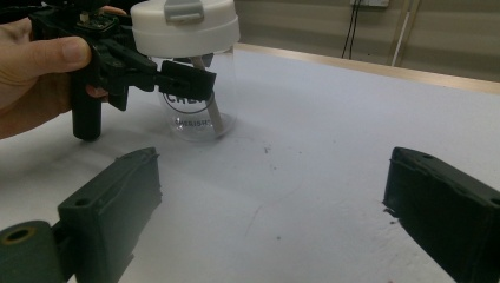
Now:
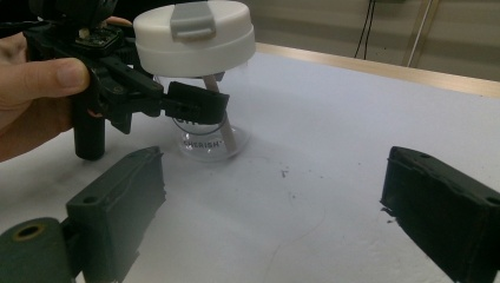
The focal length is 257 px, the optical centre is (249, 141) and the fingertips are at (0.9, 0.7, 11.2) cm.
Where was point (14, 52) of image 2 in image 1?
[19, 35]
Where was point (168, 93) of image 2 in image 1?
[161, 71]
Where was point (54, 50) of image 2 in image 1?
[59, 29]
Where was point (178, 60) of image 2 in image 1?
[171, 42]
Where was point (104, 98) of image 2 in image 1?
[104, 72]
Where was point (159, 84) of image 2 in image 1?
[153, 62]
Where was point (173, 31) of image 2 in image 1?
[167, 15]
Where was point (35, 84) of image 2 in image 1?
[43, 59]
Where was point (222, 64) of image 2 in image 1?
[209, 46]
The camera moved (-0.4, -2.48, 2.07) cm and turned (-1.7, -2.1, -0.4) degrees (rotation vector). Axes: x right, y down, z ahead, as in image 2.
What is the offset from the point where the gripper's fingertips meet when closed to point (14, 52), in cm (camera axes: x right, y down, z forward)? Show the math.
Same point in image 1: (19, 35)
Lens distortion: small
Without the rotation = (19, 35) rotated by (1.7, 2.1, 0.4) degrees = (33, 28)
Shift in y = 28 - 52 = -24 px
Pixels from centre = 28 - 141 = -113 px
Depth = (focal length * move down - pixels from centre * move ahead) / shift = (257 * (-2.48) - (-113) * 2.07) / (-24) = (-637.36 - (-233.91)) / (-24) = -403.45 / (-24) = 16.8 cm
Right of the camera = (x - centre x) * depth / focal length = (14 - 249) * 16.8 / 257 = -15.4 cm
Down from the camera = (y - centre y) * depth / focal length = (52 - 141) * 16.8 / 257 = -5.8 cm
From the fingertips = (right, down, depth) - fingertips = (-15.4, -5.8, 16.8) - (0.9, 0.7, 11.2) = (-16.3, -6.5, 5.6) cm
Would closing now pinch that exact spot? no
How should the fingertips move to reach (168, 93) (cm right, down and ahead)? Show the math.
Same point in image 1: (161, 71)
Lens distortion: small
Without the rotation = (161, 71) rotated by (1.7, 2.1, 0.4) degrees = (171, 63)
Shift in y = 63 - 93 = -30 px
Pixels from centre = 63 - 141 = -78 px
Depth = (focal length * move down - pixels from centre * move ahead) / shift = (257 * (-2.48) - (-78) * 2.07) / (-30) = (-637.36 - (-161.46)) / (-30) = -475.9 / (-30) = 15.9 cm
Right of the camera = (x - centre x) * depth / focal length = (168 - 249) * 15.9 / 257 = -5.0 cm
Down from the camera = (y - centre y) * depth / focal length = (93 - 141) * 15.9 / 257 = -3.0 cm
From the fingertips = (right, down, depth) - fingertips = (-5.0, -3.0, 15.9) - (0.9, 0.7, 11.2) = (-5.9, -3.7, 4.7) cm
Would closing now pinch that exact spot? no
